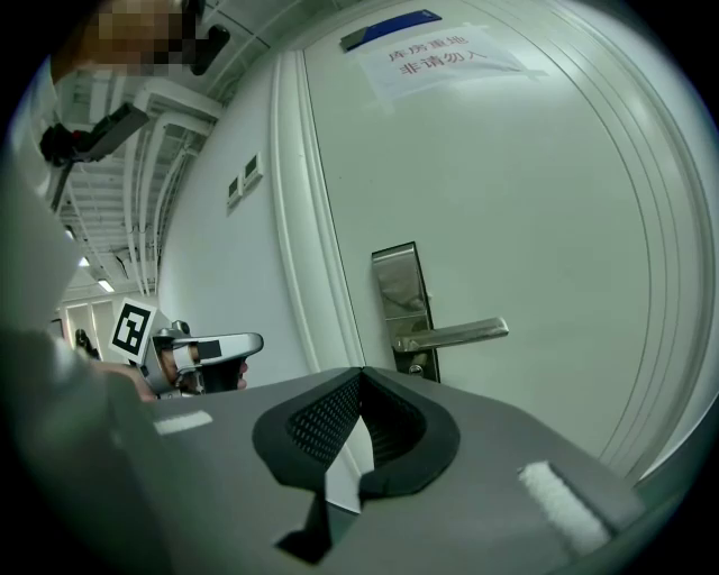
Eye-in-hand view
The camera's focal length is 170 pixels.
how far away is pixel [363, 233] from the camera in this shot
About 10 in.
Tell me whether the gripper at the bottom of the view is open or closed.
It looks slightly open.
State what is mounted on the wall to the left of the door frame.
Two small white panels with dark screens are mounted on the wall next to the door frame.
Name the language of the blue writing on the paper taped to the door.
The writing is red, in Chinese.
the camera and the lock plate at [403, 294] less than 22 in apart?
Yes.
